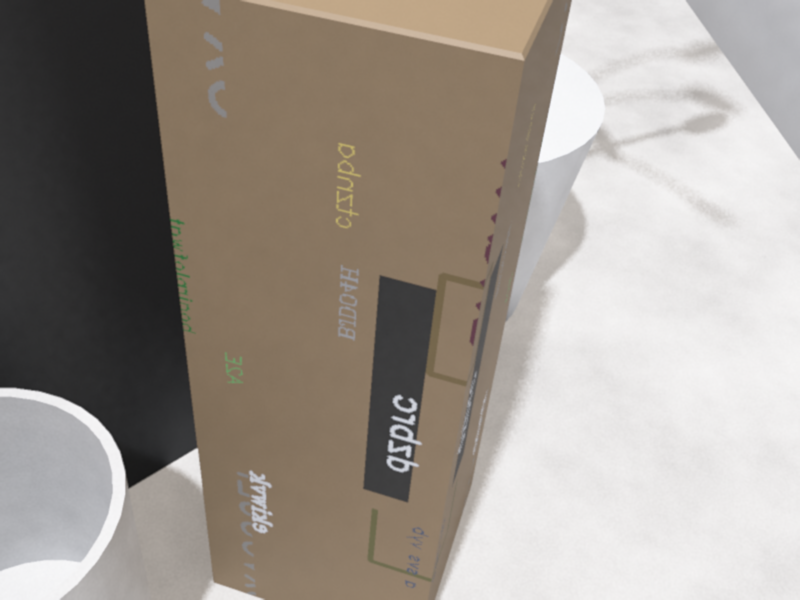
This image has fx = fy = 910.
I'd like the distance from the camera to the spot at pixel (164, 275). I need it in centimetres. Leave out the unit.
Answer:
28.6
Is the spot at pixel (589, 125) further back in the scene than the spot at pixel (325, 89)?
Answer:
yes
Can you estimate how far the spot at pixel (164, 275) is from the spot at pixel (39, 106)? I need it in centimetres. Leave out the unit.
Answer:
7.5
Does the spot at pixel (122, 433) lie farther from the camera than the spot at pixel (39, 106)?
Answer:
yes
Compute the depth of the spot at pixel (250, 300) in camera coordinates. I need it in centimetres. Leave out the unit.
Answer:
21.3
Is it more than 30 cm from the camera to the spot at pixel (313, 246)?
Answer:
no
